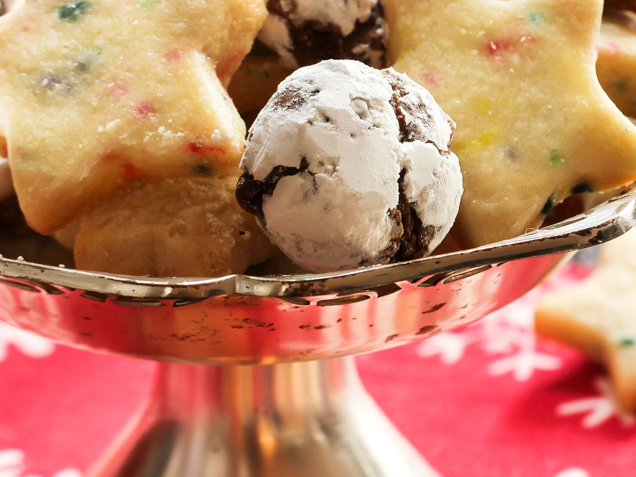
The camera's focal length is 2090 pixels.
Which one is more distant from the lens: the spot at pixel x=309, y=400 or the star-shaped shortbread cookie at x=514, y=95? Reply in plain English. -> Farther: the spot at pixel x=309, y=400
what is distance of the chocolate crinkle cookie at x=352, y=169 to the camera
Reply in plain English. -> Maybe 330 millimetres.
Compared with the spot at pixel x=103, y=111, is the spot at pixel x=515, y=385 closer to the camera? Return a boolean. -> false
